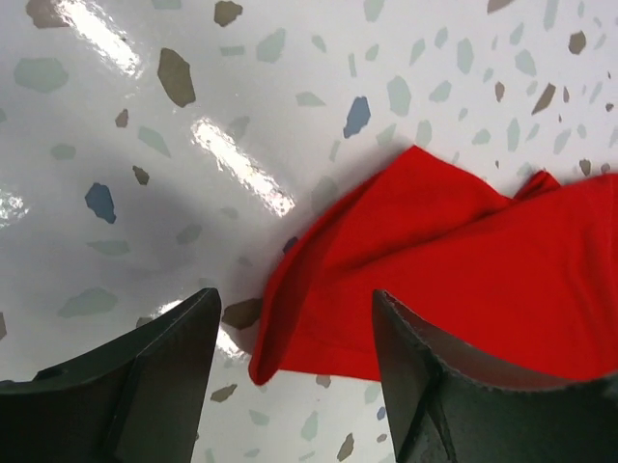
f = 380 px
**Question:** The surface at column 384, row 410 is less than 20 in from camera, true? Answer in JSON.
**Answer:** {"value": true}

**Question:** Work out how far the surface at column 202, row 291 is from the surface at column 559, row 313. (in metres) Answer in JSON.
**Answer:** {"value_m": 0.279}

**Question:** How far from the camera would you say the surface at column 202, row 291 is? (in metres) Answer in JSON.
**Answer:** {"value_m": 0.138}

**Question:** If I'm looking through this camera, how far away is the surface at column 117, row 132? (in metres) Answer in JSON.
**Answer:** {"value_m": 0.140}

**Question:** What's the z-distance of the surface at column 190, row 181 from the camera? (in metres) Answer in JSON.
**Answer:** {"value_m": 0.156}

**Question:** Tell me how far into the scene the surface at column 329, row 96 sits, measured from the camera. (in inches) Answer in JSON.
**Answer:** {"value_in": 6.9}

